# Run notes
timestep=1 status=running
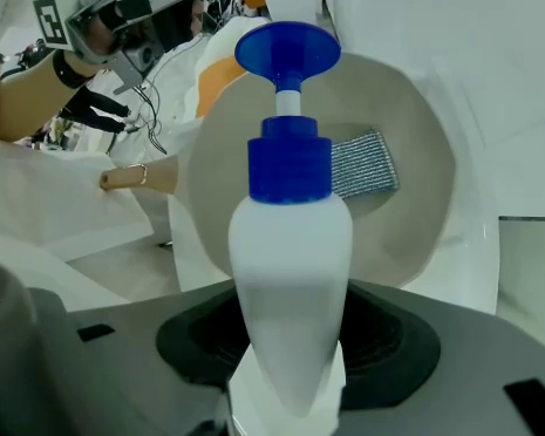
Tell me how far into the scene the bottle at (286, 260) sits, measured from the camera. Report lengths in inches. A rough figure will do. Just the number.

2

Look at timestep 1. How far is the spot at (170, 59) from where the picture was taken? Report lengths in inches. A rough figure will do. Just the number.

54

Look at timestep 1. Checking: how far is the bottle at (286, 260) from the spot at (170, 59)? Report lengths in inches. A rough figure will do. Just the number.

96

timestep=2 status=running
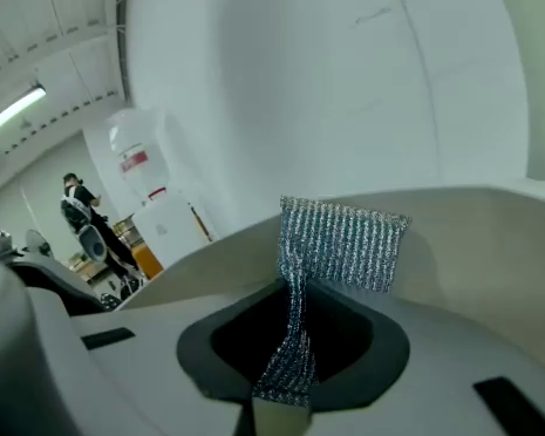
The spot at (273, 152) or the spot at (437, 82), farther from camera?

spot at (273, 152)

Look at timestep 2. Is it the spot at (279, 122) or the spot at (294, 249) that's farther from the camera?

spot at (279, 122)

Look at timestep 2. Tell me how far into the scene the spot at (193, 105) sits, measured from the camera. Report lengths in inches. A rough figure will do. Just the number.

20

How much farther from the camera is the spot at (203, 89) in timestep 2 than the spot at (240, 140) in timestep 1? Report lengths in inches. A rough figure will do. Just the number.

7

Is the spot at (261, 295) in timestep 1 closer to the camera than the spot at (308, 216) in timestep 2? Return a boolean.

True

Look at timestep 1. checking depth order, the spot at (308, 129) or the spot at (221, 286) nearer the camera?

spot at (308, 129)

